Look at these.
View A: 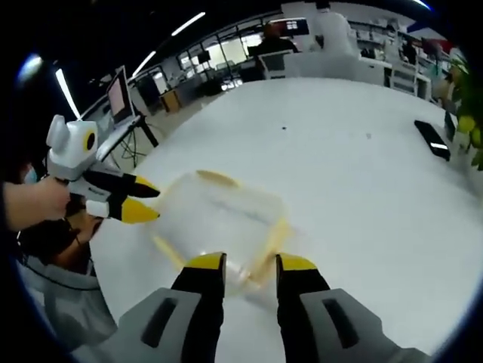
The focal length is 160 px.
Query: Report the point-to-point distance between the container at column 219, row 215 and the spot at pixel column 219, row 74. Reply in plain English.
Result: About 17 feet apart.
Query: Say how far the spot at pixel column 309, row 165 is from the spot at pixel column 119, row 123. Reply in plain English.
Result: Looks like 3 feet.
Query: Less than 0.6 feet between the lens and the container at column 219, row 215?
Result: No.
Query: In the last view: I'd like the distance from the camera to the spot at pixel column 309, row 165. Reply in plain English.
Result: Roughly 1 foot.
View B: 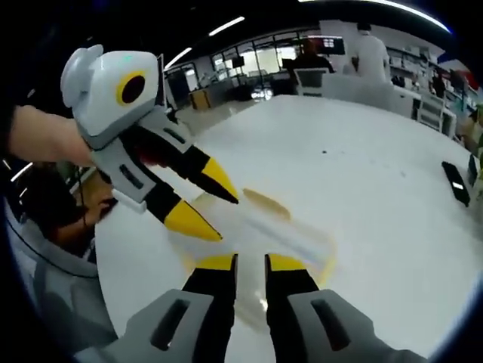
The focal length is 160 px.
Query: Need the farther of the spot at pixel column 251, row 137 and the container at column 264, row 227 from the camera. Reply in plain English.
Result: The spot at pixel column 251, row 137.
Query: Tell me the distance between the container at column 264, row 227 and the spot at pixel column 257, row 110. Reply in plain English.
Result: Approximately 2 feet.
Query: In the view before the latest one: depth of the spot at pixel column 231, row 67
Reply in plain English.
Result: 13 feet from the camera.
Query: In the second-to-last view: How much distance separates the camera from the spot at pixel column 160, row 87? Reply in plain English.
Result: The camera is 14 feet from the spot at pixel column 160, row 87.
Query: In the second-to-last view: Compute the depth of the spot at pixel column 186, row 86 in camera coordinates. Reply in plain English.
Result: Its depth is about 13 feet.
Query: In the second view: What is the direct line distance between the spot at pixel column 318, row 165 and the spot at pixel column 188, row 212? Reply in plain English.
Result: roughly 1 foot
